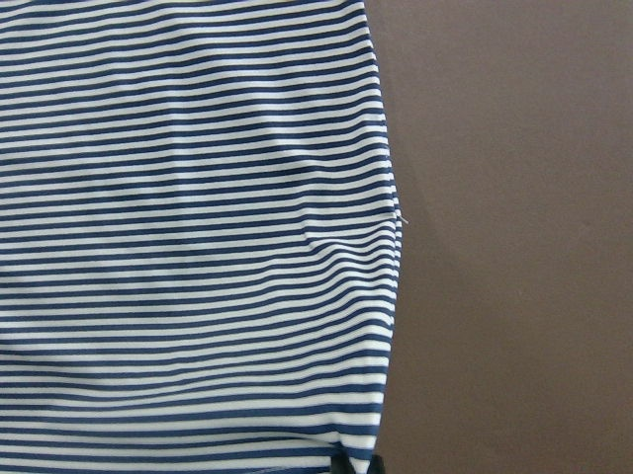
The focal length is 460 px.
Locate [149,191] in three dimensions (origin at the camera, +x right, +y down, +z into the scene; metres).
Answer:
(-0.088, -0.023, 0.239)

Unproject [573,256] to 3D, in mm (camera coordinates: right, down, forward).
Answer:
(123, 10, 220)

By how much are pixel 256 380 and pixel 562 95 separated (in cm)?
20.0

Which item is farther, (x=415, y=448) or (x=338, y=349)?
(x=415, y=448)

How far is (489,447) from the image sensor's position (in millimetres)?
221

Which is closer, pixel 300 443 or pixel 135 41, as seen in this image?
pixel 300 443

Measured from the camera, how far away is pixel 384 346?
0.19 metres

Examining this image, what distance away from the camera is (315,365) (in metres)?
0.20

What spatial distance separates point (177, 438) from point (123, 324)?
65mm

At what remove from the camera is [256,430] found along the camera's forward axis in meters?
0.20

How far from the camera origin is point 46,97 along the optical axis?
0.831 feet

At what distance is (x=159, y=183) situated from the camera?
23.8cm

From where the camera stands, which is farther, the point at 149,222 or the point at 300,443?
the point at 149,222

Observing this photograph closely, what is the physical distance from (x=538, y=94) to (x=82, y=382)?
0.879 feet

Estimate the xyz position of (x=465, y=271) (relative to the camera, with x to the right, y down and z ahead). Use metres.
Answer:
(0.073, 0.018, 0.225)

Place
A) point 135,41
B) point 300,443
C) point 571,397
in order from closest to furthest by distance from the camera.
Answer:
point 300,443 < point 571,397 < point 135,41

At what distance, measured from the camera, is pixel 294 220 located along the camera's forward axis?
232 mm

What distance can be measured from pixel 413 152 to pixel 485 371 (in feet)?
0.37

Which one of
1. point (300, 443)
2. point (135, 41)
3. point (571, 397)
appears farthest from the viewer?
point (135, 41)

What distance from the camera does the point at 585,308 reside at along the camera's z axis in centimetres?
21.9

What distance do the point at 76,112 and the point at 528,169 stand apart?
24.0cm

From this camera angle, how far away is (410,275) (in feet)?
0.75

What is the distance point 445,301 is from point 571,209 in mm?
75
